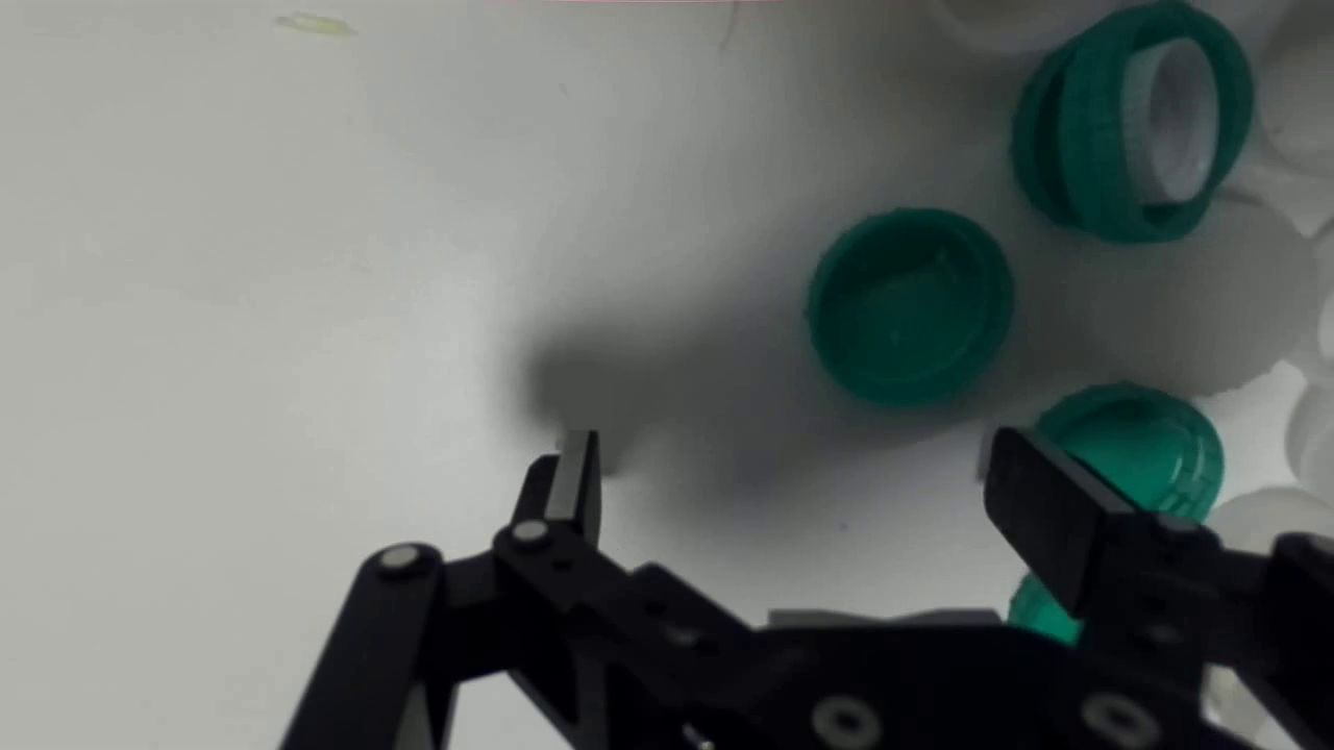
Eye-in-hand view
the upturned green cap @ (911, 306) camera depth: 15 centimeters.
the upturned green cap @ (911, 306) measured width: 4 centimeters.
